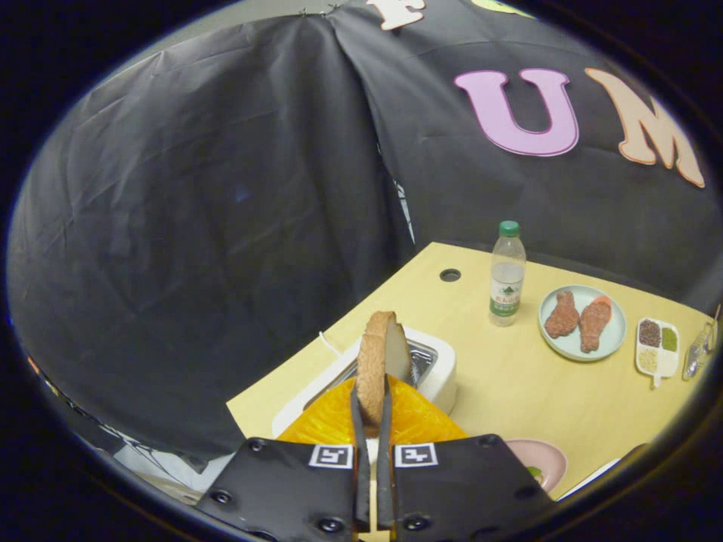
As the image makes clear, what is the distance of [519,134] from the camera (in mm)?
429

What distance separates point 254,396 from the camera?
1.438ft

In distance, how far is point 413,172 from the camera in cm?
74.0

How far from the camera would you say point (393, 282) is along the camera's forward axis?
666mm

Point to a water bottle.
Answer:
(507, 273)

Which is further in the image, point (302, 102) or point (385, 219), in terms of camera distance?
point (385, 219)

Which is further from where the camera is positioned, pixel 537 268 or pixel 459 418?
pixel 537 268

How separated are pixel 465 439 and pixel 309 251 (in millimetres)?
737

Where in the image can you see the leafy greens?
(535, 473)

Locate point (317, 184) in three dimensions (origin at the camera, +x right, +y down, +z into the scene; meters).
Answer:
(-0.142, -0.314, 0.732)

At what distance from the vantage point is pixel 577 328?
32.5cm

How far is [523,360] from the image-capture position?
338mm

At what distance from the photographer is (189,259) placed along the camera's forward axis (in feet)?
1.80

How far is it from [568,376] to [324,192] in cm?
83.7

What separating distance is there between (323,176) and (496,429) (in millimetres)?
850

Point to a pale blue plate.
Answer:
(611,340)

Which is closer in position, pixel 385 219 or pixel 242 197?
pixel 242 197

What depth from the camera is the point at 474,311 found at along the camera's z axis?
0.48m

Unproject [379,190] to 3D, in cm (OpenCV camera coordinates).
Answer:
(6.1, -32.5, 81.8)

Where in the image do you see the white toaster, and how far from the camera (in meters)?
(436, 369), 0.219 meters

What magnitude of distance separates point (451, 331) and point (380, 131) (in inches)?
29.33

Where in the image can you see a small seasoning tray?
(658, 348)
